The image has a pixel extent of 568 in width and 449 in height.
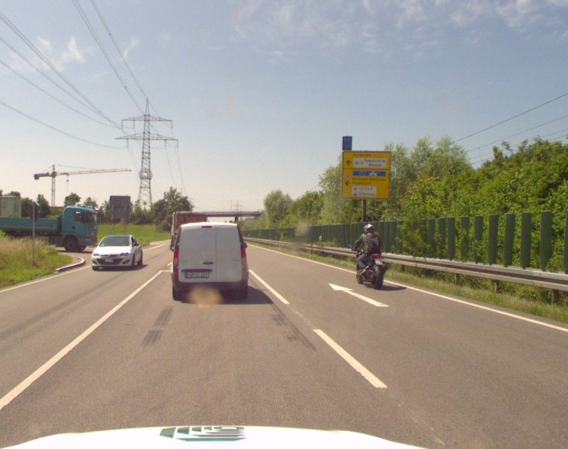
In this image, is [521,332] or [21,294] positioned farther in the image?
[21,294]

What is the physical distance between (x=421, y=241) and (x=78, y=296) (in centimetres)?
1043

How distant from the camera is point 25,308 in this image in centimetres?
1003

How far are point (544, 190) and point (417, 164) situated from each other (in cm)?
1134

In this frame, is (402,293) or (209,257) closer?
(209,257)

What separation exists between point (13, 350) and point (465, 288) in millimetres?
10751

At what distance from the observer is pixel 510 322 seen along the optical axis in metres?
9.32

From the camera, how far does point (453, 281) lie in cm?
1528

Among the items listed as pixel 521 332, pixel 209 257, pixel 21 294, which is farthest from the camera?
pixel 21 294

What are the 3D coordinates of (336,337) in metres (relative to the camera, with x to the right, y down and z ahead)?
(0.68, 1.60, 7.66)

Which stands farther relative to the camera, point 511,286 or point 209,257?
point 511,286

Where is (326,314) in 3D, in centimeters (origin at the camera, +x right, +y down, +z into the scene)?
(66, 161, 961)

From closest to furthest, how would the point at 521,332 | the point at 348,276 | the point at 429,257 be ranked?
the point at 521,332 < the point at 429,257 < the point at 348,276

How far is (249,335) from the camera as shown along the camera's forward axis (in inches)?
299

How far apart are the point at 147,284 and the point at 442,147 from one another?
2056 cm

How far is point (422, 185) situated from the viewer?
25057 mm

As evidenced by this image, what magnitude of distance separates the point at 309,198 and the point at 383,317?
39.9m

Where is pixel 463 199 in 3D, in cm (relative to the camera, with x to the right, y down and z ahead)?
(649, -94, 2108)

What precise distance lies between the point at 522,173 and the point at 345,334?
489 inches

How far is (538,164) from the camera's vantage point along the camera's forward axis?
17132 millimetres

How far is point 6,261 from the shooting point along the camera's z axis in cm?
2064

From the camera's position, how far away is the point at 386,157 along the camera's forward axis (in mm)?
28388

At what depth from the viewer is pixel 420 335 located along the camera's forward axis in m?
7.93
